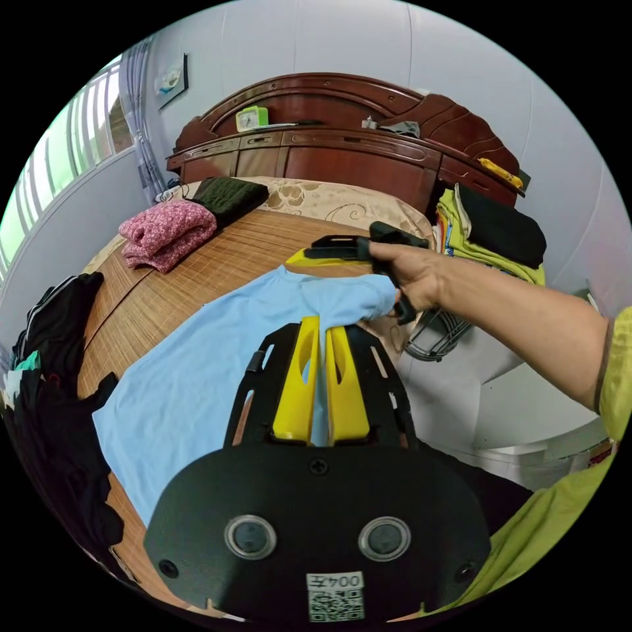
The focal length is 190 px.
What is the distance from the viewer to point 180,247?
1.314 feet

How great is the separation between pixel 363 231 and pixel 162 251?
58.8cm

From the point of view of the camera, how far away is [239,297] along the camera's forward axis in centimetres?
32.3

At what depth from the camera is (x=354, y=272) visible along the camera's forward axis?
1.242ft

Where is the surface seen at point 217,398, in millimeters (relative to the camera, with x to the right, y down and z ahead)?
(-137, 104, 219)

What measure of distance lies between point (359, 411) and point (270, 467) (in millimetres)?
39

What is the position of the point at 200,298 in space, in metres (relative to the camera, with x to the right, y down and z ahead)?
(-0.247, -0.050, 0.343)

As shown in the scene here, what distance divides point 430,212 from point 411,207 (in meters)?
0.080

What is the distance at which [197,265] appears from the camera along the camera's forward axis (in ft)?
1.361

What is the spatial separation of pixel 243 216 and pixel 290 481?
0.766m

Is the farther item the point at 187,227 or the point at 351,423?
the point at 187,227

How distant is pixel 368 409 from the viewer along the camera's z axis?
0.224ft

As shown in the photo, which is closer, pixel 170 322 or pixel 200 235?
pixel 170 322

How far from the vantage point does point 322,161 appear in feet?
1.903

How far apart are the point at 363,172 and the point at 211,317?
2.296 ft

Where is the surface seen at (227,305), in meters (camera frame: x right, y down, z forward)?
(-0.162, -0.031, 0.309)

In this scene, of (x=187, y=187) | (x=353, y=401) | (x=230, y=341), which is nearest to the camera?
(x=353, y=401)

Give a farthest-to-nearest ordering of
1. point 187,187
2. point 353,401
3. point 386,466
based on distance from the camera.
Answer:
1. point 187,187
2. point 353,401
3. point 386,466

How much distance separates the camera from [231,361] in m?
0.253

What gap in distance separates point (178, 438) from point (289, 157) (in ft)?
3.242

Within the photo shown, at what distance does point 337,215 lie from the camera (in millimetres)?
574

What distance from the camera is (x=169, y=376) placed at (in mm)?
229
